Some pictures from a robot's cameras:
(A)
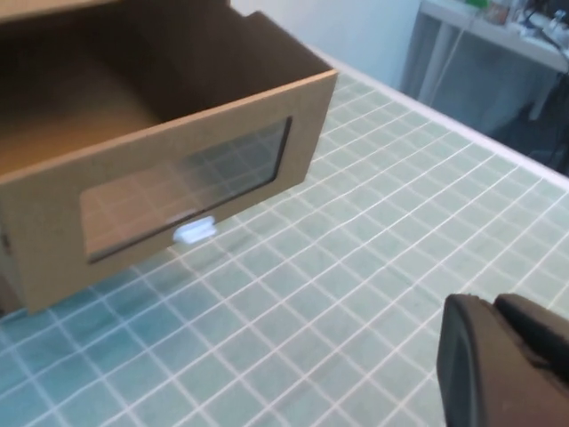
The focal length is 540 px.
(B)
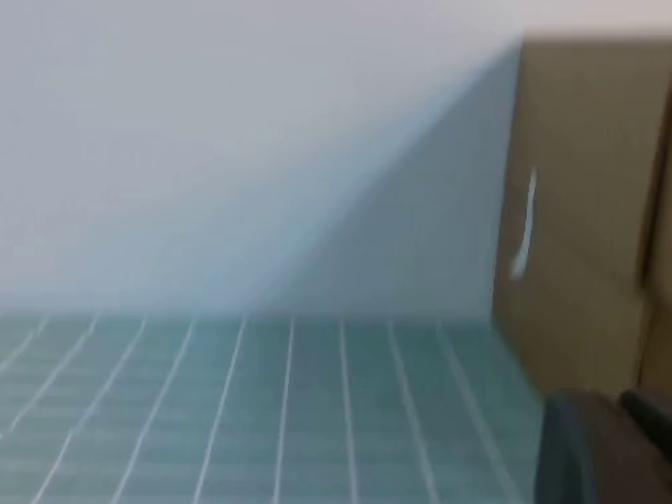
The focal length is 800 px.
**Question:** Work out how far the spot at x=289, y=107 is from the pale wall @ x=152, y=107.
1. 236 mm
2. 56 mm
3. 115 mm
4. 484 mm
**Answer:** 3.

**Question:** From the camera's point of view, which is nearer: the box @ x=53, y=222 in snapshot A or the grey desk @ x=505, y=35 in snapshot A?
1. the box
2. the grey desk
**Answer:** 1.

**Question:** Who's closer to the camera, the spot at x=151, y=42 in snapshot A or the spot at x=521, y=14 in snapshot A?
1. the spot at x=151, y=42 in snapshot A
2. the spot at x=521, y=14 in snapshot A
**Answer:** 1.

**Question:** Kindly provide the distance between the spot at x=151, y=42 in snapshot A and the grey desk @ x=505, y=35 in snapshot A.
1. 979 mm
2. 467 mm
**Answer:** 1.

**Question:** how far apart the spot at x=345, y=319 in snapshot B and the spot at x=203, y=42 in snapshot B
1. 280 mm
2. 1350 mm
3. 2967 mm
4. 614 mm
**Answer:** 1.

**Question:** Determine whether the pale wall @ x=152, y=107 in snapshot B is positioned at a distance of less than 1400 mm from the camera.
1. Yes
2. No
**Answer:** 1.

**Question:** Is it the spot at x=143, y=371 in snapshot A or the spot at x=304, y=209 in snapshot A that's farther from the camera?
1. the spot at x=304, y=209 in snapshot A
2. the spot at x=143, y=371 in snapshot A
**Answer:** 1.

